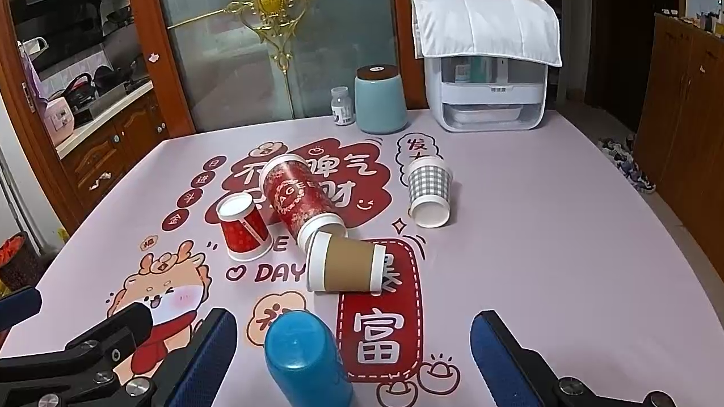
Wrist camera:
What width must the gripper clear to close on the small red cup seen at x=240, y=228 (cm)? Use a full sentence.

Measured across, the small red cup seen at x=240, y=228 comes to 5.9 cm.

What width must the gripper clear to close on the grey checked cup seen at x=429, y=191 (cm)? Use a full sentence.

Measured across, the grey checked cup seen at x=429, y=191 comes to 6.0 cm.

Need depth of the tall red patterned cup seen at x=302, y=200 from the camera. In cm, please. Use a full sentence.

From the viewpoint of this photo, the tall red patterned cup seen at x=302, y=200 is 45.5 cm away.

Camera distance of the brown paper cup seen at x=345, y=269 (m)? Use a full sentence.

The brown paper cup seen at x=345, y=269 appears at a camera distance of 0.380 m.

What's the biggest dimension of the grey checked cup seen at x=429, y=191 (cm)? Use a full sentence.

The longest side of the grey checked cup seen at x=429, y=191 is approximately 10.7 cm.

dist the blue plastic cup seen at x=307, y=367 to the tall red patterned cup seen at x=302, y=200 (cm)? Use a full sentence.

The direct distance between the blue plastic cup seen at x=307, y=367 and the tall red patterned cup seen at x=302, y=200 works out to 25.9 cm.

